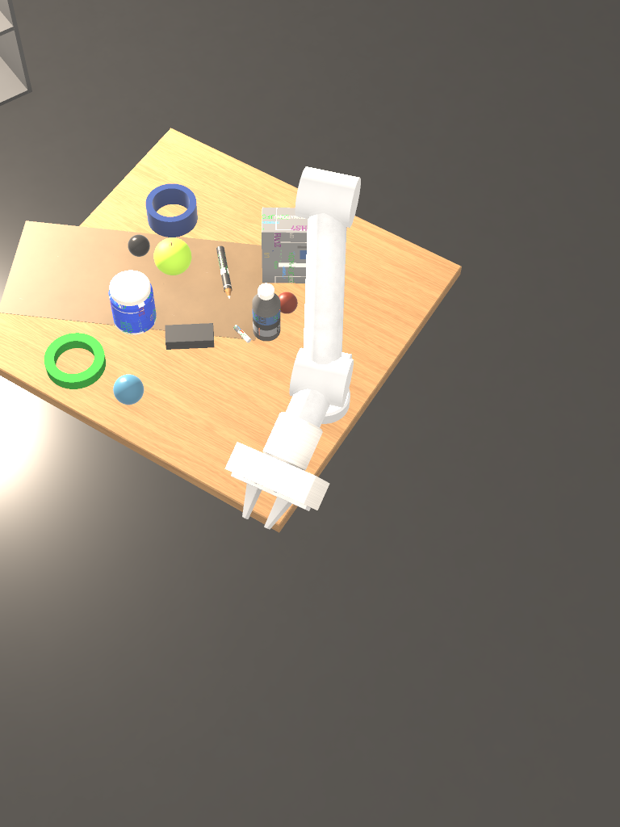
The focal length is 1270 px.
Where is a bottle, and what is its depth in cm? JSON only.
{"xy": [266, 313], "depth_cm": 237.5}
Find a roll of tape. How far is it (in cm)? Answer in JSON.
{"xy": [80, 377], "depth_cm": 237.1}
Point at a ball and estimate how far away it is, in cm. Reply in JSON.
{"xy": [139, 245], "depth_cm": 252.1}
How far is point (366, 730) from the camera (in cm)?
269.4
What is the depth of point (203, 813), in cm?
259.5
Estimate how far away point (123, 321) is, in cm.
241.3
